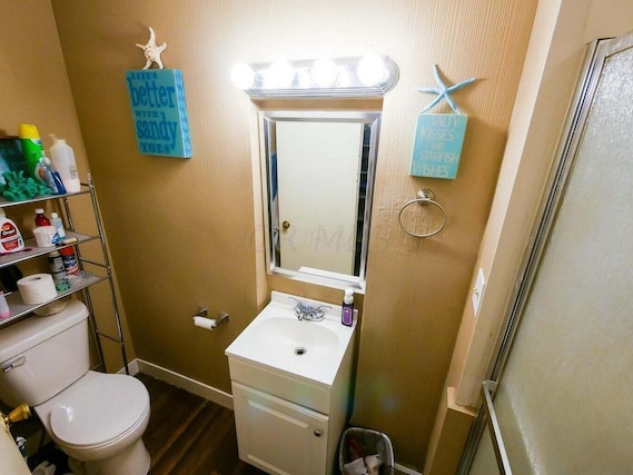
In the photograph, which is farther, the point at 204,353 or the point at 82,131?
the point at 204,353

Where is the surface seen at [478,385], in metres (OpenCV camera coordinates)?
(0.54, 0.49, 0.96)

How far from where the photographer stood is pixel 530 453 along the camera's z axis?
2.11ft

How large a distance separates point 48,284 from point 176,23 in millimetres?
1238

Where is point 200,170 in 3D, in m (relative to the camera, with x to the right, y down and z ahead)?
(-0.53, -0.31, 1.34)

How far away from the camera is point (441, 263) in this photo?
43.8 inches

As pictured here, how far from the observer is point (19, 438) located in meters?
1.08

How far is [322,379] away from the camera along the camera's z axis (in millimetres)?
1082

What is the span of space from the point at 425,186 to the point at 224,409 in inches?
71.7

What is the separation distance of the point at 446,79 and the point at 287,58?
22.1 inches

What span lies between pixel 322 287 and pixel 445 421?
711 mm

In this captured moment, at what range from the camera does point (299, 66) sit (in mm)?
1038

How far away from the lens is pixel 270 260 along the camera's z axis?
1486 mm

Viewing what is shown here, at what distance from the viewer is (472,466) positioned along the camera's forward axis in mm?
1003

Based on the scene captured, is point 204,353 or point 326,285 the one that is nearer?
point 326,285

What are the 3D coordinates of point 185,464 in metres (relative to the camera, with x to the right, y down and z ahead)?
(-0.70, 1.21, 1.56)

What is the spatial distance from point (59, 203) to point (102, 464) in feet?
4.23

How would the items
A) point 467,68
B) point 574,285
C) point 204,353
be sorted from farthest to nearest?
point 204,353 > point 467,68 > point 574,285

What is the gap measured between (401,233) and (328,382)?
0.63m

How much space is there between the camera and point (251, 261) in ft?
4.69

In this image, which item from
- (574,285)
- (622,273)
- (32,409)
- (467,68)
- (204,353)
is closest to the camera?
(622,273)

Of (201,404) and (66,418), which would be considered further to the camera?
(201,404)

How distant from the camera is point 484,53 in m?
0.85
